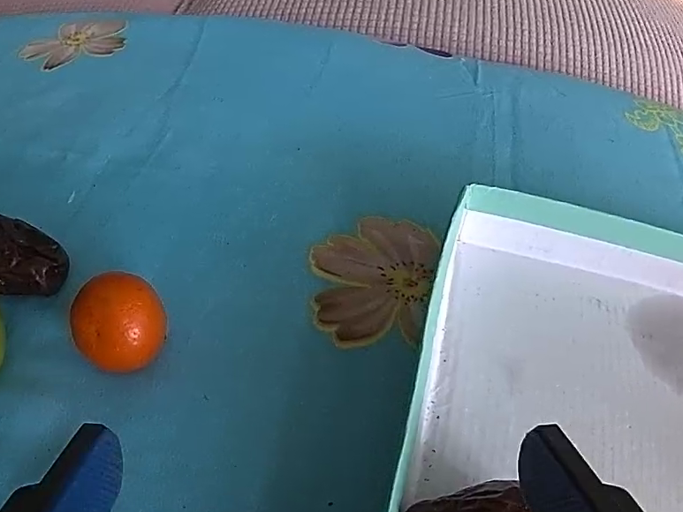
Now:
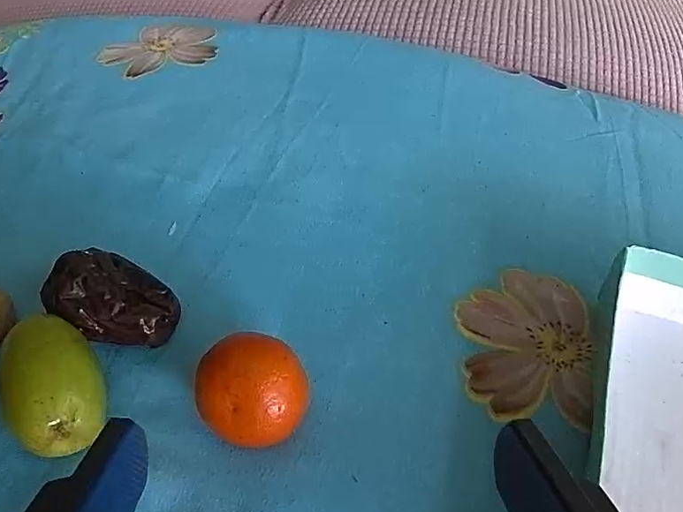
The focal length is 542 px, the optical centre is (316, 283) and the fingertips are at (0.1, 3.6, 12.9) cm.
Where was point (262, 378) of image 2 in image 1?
[119, 306]
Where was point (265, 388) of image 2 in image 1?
[122, 315]
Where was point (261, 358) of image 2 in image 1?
[119, 290]
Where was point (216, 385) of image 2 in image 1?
[83, 313]
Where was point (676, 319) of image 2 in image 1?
[526, 254]
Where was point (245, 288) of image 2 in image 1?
[126, 242]
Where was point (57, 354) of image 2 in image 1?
out of view
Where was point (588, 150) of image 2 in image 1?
[461, 110]
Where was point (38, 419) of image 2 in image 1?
out of view
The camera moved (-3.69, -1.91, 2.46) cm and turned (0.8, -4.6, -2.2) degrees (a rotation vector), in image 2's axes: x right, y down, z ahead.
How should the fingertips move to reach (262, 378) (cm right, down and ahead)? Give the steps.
Match in image 1: (119, 306)
Lens distortion: too large to triangulate
Depth by eye ≈ 15.3 cm
Right of the camera = (x − centre x) × depth ÷ focal length = (262 − 316) × 15.3 ÷ 542 = -1.5 cm
Down from the camera = (y − centre y) × depth ÷ focal length = (378 − 283) × 15.3 ÷ 542 = 2.7 cm
Offset = (right, down, depth) − fingertips = (-1.5, 2.7, 15.3) − (0.1, 3.6, 12.9) = (-1.6, -0.9, 2.4) cm
Between the fingers? no
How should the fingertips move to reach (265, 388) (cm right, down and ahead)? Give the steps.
Match in image 1: (122, 315)
Lens distortion: too large to triangulate
Depth by eye ≈ 15.3 cm
Right of the camera = (x − centre x) × depth ÷ focal length = (265 − 316) × 15.3 ÷ 542 = -1.4 cm
Down from the camera = (y − centre y) × depth ÷ focal length = (388 − 283) × 15.3 ÷ 542 = 3.0 cm
Offset = (right, down, depth) − fingertips = (-1.4, 3.0, 15.3) − (0.1, 3.6, 12.9) = (-1.5, -0.6, 2.4) cm
Between the fingers? no
